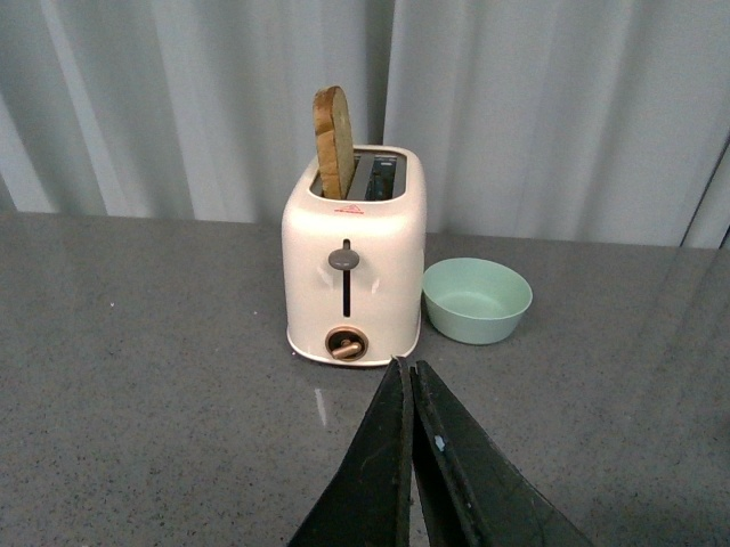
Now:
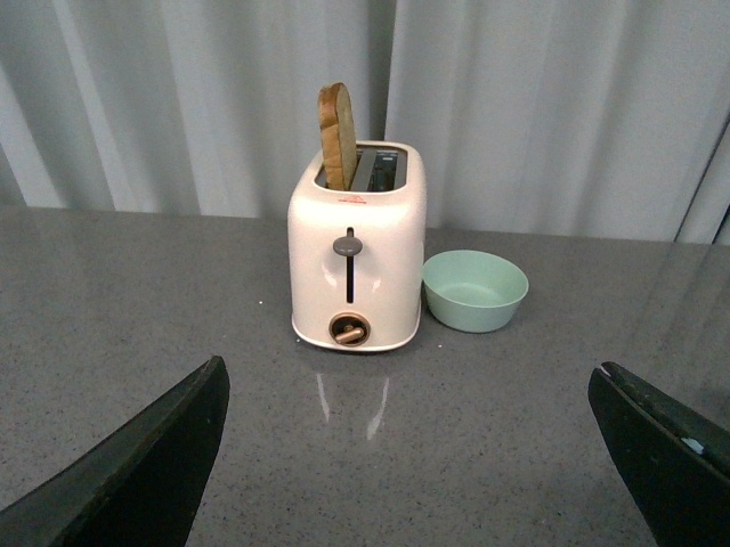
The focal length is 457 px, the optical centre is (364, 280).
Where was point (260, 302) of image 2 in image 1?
[255, 312]
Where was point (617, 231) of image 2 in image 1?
[622, 236]
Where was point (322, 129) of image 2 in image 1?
[317, 135]
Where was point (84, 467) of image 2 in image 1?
on the gripper
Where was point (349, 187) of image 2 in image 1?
[346, 194]
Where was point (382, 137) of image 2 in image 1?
[381, 140]
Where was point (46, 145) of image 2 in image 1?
[35, 148]
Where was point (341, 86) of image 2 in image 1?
[337, 89]
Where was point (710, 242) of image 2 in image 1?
[717, 246]
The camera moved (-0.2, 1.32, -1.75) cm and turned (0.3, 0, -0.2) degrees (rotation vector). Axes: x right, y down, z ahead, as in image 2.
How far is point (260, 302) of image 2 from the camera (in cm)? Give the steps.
Same point in image 1: (255, 312)
Lens distortion: small
With the camera's turn undone = (255, 312) rotated by (-0.3, 0, 0.2) degrees = (255, 314)
Shift in y = 314 - 302 = 12 px
Pixels from centre = 314 - 280 = 34 px
Depth = (focal length · move down - pixels from centre · move ahead) / shift = (457 · 1.32 - 34 · (-1.75)) / 12 = (603.24 - (-59.5)) / 12 = 662.74 / 12 = 55.2 cm
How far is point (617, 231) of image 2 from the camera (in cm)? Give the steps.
Same point in image 1: (622, 236)
Lens distortion: small
With the camera's turn undone = (622, 236) rotated by (-0.3, 0, 0.2) degrees = (622, 239)
Shift in y = 239 - 231 = 8 px, too small to triangulate
Estimated depth ≈ 71.1 cm
